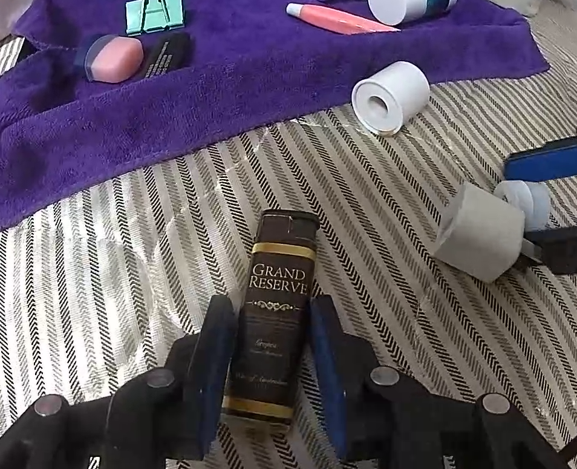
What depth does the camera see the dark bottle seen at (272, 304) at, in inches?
About 4.8 inches.
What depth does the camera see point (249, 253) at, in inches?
About 5.6 inches.
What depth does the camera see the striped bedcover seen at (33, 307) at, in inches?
About 4.9 inches.
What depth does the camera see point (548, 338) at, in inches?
About 4.8 inches.
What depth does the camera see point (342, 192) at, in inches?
About 6.2 inches.
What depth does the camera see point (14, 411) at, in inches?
About 4.0 inches.
